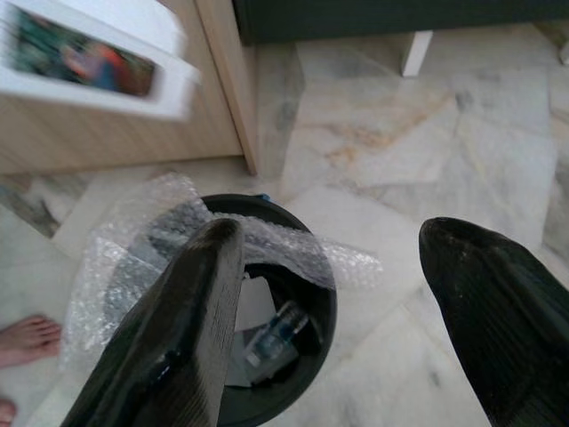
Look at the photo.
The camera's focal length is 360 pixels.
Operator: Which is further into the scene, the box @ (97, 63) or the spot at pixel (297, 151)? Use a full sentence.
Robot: In terms of distance to the camera, between the box @ (97, 63) and the spot at pixel (297, 151) the larger belongs to the spot at pixel (297, 151).
